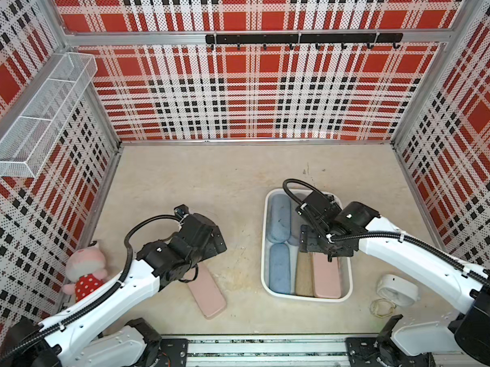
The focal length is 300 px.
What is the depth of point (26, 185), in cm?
77.4
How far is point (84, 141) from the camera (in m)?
1.058
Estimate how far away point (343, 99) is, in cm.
113.7
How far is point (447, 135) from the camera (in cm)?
97.3
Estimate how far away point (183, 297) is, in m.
0.833
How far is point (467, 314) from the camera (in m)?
0.433
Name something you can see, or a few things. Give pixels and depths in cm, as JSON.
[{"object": "aluminium base rail", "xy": [346, 361], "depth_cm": 74.3}, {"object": "rubber band", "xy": [392, 306], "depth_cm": 81.4}, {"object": "white wire mesh basket", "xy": [23, 150], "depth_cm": 69.8}, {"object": "pink plush toy", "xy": [81, 263], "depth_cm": 83.5}]
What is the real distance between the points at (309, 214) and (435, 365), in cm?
51.9
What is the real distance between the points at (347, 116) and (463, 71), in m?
0.399
